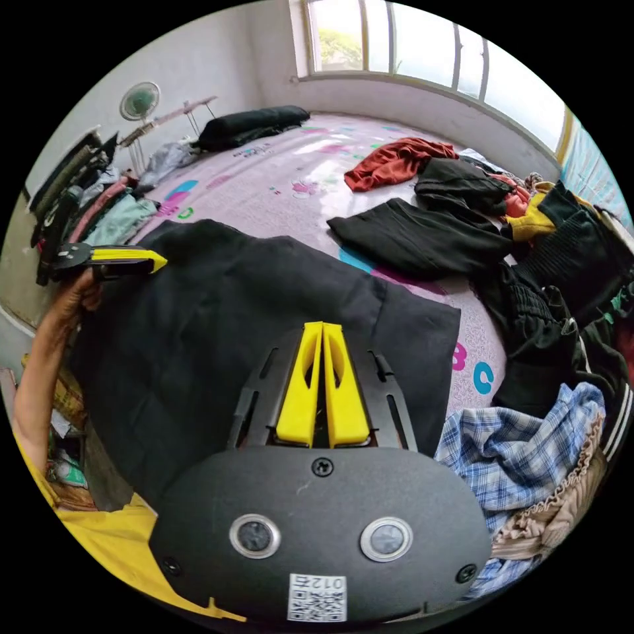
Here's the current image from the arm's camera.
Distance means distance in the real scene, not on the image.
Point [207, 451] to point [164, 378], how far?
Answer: About 4.0 inches.
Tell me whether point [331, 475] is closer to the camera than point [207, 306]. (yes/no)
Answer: Yes.
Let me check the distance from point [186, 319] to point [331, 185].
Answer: About 17.1 inches.
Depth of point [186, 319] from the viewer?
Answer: About 8.2 inches.
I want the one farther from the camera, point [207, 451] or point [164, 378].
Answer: Point [164, 378].
